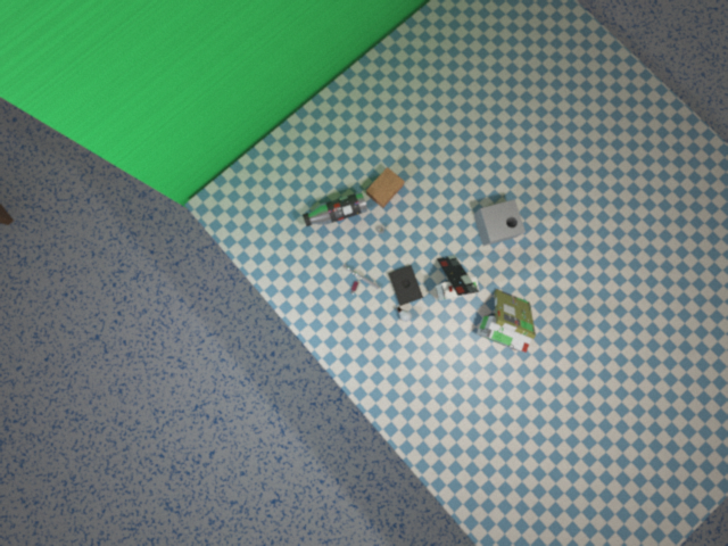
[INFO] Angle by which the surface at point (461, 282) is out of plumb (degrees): 37
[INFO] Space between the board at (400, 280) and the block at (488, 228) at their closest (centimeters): 17.4
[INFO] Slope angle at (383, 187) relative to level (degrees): 0
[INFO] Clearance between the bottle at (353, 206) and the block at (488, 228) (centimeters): 24.9
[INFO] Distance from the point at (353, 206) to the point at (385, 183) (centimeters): 9.5
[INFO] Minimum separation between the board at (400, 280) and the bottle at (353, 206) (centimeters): 14.9
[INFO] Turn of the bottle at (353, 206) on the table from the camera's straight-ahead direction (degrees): 75
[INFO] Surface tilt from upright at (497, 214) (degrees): 90
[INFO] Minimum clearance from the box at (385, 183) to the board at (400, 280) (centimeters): 14.8
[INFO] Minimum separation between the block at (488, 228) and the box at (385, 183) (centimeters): 17.8
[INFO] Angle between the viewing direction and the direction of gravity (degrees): 7
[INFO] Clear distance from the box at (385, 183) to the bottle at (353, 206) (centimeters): 1.2
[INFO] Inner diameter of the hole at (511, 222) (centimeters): 2.6
